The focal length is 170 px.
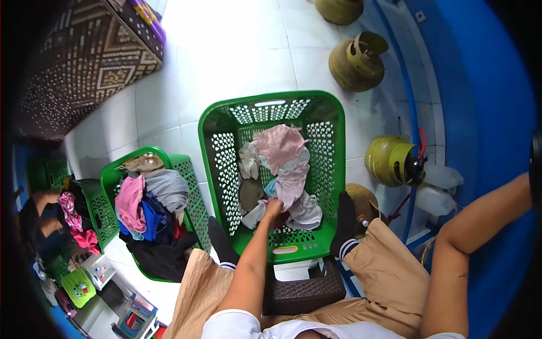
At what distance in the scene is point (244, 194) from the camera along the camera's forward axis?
27.27 inches

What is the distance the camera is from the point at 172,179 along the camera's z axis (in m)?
0.455

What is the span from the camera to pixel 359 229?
62.6 cm

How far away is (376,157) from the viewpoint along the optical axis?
26.75 inches

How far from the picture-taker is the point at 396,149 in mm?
609

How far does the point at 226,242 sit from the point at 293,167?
42.6 centimetres

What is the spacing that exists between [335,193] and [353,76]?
0.467 metres

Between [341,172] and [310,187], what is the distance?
275 millimetres

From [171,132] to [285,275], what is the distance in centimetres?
98.6

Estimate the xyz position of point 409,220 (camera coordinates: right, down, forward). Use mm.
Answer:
(725, 277, 731)

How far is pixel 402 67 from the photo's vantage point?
60.1cm

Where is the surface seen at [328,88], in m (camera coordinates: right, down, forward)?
(0.236, -0.390, 0.739)

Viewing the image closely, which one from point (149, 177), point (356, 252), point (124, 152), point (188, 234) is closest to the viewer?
point (356, 252)

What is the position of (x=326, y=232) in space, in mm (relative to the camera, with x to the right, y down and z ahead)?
(186, 243, 633)

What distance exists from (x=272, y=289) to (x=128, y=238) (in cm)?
61.2

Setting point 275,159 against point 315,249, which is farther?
point 275,159

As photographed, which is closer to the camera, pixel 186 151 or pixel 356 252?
pixel 356 252

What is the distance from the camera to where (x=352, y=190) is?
0.694 meters

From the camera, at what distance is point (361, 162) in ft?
2.725

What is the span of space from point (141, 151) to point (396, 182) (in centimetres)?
99.5

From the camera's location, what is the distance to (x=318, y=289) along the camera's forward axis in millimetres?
440

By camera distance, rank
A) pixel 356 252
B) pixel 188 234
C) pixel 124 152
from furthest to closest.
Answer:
1. pixel 124 152
2. pixel 188 234
3. pixel 356 252

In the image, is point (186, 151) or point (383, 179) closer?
point (383, 179)
